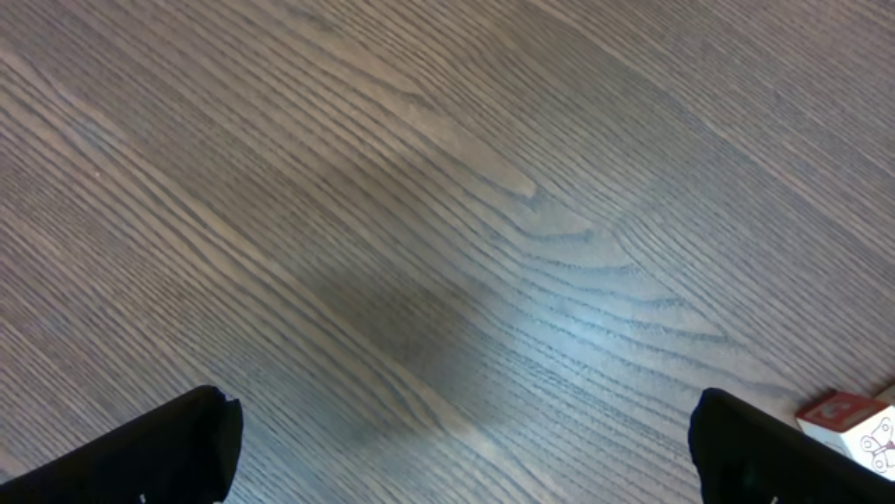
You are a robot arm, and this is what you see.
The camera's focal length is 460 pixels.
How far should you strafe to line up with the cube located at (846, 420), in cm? My estimate is 19.9 cm right.
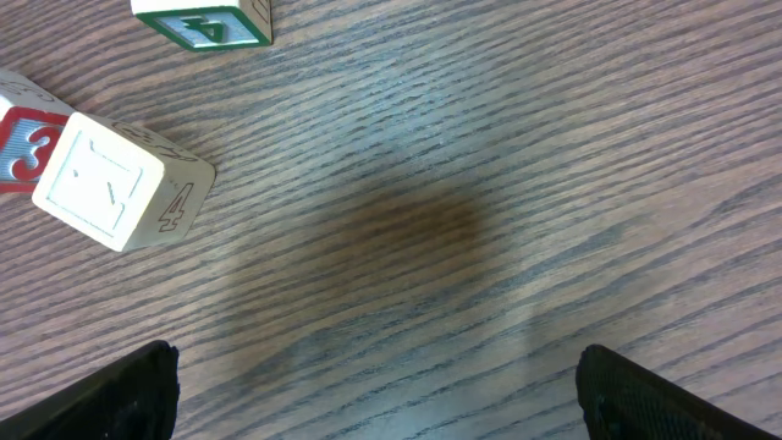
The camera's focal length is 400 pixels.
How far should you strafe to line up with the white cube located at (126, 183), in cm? My estimate is 7.3 cm left.
